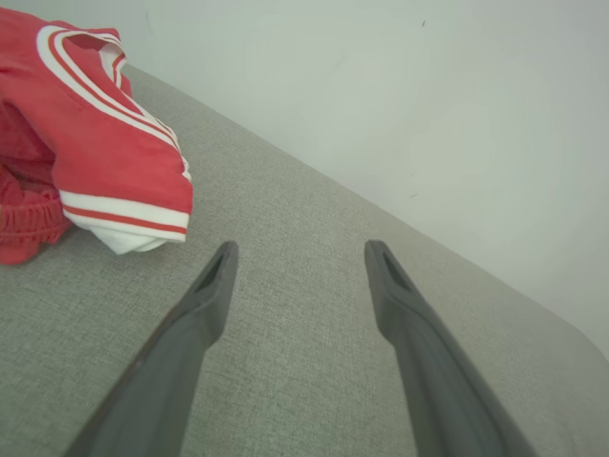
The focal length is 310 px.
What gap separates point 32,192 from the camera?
172 millimetres

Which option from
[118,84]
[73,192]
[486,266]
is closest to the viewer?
[73,192]

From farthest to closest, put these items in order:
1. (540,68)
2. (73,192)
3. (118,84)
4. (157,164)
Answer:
(540,68) > (118,84) > (157,164) > (73,192)

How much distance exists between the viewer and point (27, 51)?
0.602 feet

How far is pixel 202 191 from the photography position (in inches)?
10.72

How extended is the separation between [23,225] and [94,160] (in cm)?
4.8

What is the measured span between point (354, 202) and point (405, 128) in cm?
25.2

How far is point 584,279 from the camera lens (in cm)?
71.6

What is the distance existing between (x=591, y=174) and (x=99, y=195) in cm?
81.3

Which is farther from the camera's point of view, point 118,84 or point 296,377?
point 118,84

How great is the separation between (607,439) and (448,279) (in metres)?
0.25

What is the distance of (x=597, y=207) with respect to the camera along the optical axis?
629 mm

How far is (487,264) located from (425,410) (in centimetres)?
77.8

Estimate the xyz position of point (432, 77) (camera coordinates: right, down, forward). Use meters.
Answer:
(0.226, -0.264, 0.544)

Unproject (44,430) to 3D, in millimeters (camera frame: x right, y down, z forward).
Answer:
(-115, 89, 122)

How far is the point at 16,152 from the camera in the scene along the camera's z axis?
16.4cm

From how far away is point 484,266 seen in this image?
72.6 cm

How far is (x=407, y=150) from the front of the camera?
0.61m

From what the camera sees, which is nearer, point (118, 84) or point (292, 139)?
point (118, 84)

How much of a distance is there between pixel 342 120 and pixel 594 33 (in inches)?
16.75

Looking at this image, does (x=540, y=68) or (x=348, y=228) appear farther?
(x=540, y=68)

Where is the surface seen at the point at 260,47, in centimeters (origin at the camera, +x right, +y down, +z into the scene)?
(-7.7, -31.9, 54.5)

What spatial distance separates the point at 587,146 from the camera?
1.883 feet
